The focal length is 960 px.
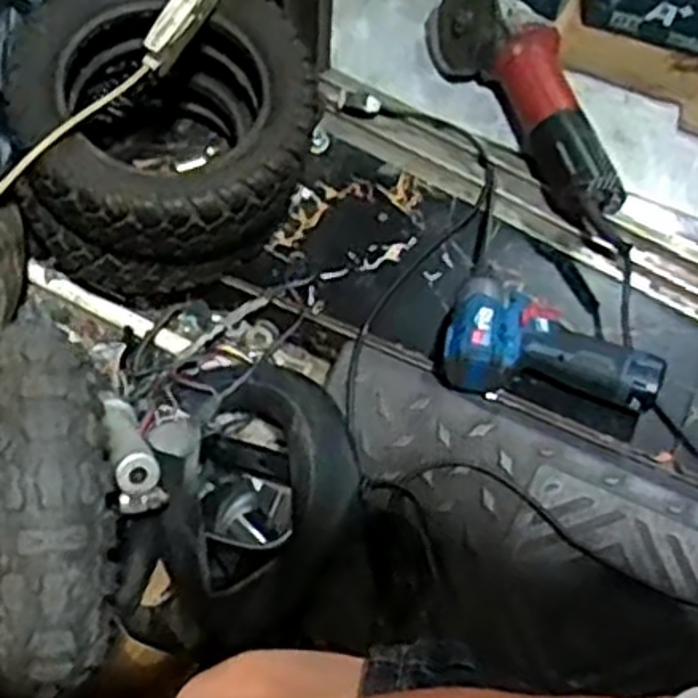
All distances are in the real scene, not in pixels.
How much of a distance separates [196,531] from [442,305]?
31.3cm

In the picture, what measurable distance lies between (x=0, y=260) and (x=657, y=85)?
720mm

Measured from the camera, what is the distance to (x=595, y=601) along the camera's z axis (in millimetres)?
824

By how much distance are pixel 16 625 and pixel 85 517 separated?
8.0 cm

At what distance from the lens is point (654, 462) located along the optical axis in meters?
0.869

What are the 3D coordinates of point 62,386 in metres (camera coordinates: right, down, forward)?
(-0.185, 0.024, 0.615)

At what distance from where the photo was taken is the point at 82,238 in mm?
838

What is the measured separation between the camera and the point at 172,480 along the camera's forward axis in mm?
774

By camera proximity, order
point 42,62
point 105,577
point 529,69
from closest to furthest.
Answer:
point 105,577 → point 42,62 → point 529,69

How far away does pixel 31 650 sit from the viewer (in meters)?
0.590

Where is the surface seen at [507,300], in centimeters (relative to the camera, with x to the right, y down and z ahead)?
(14.1, -4.3, 86.7)

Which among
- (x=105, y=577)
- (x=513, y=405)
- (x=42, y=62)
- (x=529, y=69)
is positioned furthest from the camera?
(x=529, y=69)

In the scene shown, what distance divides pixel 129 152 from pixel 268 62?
0.718 feet

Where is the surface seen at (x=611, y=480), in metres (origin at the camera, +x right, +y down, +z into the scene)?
(0.231, 0.117, 0.860)

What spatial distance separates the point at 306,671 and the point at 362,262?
0.578 meters

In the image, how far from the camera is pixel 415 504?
85.4cm

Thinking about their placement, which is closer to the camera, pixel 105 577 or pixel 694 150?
pixel 105 577

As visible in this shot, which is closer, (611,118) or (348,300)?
(348,300)

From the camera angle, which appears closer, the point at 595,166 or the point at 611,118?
the point at 595,166

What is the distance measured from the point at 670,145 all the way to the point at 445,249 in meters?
0.271

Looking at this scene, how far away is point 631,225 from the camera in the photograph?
960 millimetres

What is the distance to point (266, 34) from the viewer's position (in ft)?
2.735

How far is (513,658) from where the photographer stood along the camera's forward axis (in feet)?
2.605
